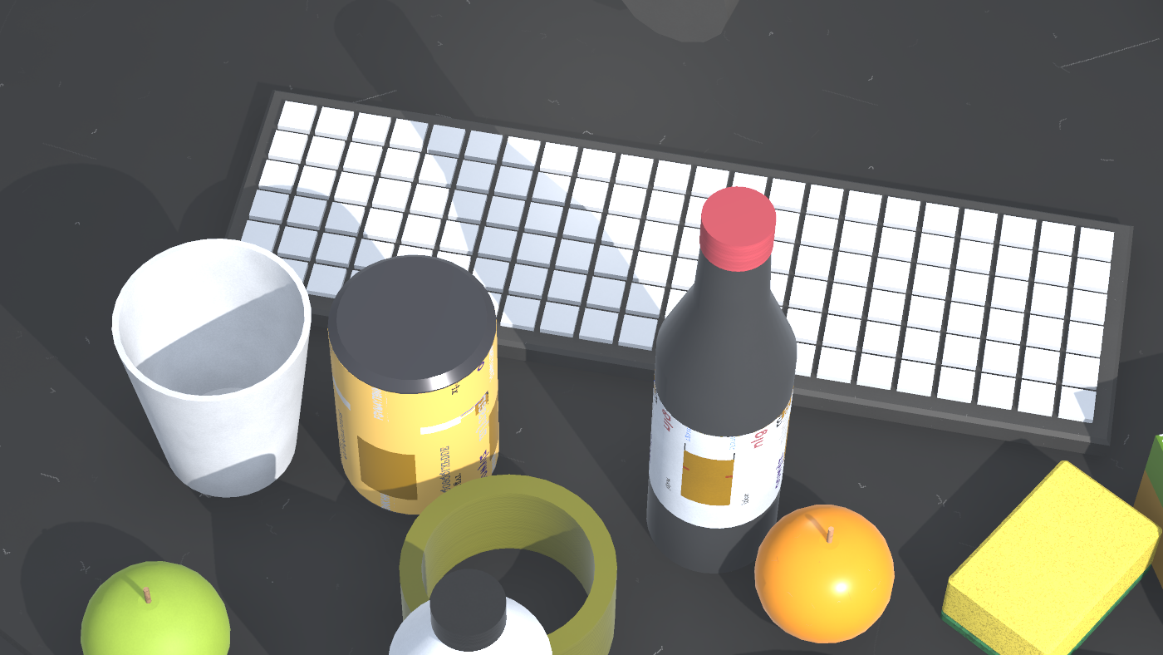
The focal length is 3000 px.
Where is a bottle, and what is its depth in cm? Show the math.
Pixel: (722, 396)
Opposite edges: (655, 375), (792, 384)
Size in the image = √((792 − 655)² + (384 − 375)²) = 137 px
Physical size ≈ 5.8 cm
Depth = focal length × physical size / size in the image = 3000 × 5.8 / 137 = 127.0 cm
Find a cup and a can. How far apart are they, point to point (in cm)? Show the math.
Cup: pixel (215, 347), depth ≈ 139.9 cm
Can: pixel (414, 380), depth ≈ 129.7 cm
Gap in the image plane ≈ 9.9 cm
Depth gap = 139.9 − 129.7 = 10.2 cm
Total distance = √(gap in the image plane² + depth gap²) = √(9.9² + 10.2²) = 14.2 cm
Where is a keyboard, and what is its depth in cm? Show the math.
Pixel: (628, 250)
Opposite edges: (236, 201), (1120, 341)
Size in the image = √((1120 − 236)² + (341 − 201)²) = 895 px
Physical size ≈ 43.3 cm
Depth = focal length × physical size / size in the image = 3000 × 43.3 / 895 = 145.1 cm
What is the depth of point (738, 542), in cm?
135.1
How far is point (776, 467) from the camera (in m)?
1.320
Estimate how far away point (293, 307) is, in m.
1.350
